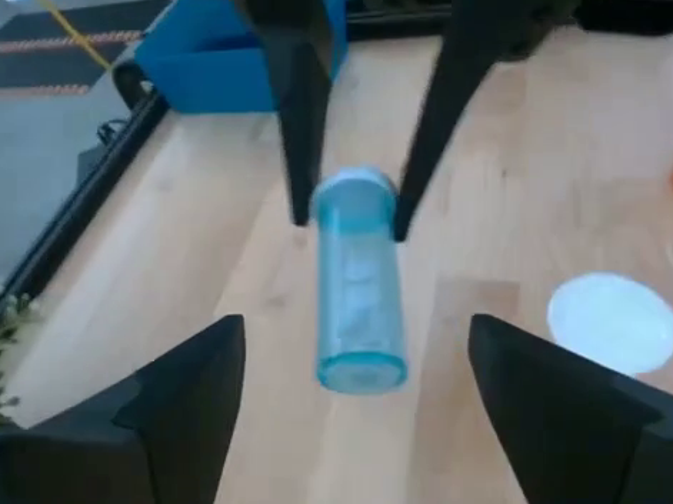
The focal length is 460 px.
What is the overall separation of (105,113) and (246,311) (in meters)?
2.259

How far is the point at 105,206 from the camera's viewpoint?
1.329 feet

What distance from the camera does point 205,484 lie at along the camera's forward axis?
0.080 meters

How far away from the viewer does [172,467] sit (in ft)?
0.217

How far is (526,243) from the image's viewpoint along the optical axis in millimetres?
294

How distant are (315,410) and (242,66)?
298mm

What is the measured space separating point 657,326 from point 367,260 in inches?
5.15

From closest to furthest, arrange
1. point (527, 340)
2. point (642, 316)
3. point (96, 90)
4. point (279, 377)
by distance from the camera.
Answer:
1. point (527, 340)
2. point (642, 316)
3. point (279, 377)
4. point (96, 90)

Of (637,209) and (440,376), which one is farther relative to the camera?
(637,209)

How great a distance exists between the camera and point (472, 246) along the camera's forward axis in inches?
11.84

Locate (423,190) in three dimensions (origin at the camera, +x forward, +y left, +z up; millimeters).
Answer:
(134, -25, 18)

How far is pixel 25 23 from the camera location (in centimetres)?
316.9

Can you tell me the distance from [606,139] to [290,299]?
0.248 meters

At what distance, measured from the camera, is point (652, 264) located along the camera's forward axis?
268 mm

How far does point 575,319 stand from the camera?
7.48 inches

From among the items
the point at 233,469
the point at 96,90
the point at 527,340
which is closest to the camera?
the point at 527,340

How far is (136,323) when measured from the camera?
0.317 m

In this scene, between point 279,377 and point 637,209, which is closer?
point 279,377

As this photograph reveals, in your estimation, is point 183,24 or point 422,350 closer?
point 422,350

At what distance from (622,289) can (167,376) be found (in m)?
0.188

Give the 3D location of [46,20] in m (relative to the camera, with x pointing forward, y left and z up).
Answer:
(3.087, 1.998, 1.594)

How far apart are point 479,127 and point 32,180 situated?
2177mm

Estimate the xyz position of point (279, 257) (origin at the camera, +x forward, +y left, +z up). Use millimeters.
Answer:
(328, 41, -4)
